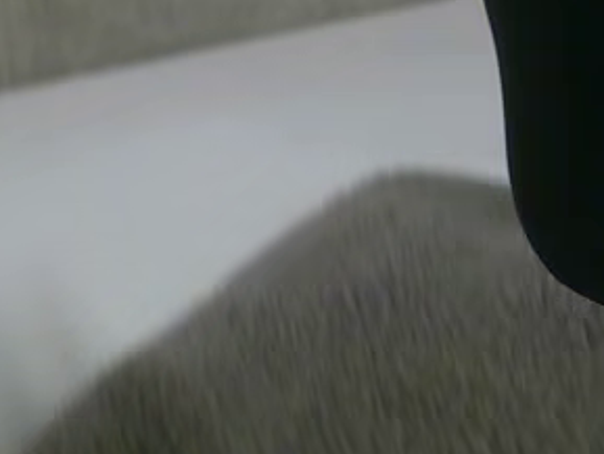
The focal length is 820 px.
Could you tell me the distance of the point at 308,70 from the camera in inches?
24.75

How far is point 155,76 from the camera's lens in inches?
25.22

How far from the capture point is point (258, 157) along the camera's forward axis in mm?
474

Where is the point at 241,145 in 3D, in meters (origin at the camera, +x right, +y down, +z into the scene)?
(-0.037, -0.049, 0.492)

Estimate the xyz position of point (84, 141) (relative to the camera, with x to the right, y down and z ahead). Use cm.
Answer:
(-14.0, -5.5, 51.5)

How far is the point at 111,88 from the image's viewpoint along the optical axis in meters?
0.619

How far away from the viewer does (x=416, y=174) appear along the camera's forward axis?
44.2cm

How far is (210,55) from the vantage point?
69.0 cm

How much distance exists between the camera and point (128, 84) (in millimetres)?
627

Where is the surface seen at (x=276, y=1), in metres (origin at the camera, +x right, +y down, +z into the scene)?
(-0.022, -0.204, 0.728)

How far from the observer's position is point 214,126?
52.6cm

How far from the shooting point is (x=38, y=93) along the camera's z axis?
0.621 m
